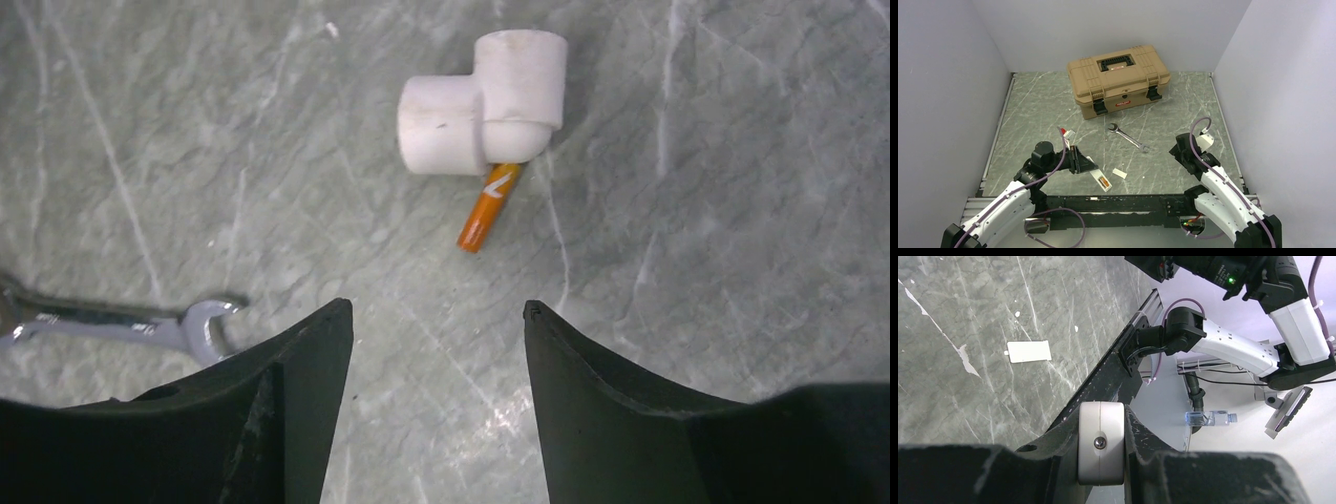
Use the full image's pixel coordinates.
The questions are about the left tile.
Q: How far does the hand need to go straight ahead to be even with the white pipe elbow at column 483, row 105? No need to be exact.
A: 2 inches.
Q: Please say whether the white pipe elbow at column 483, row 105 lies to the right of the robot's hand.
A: Yes.
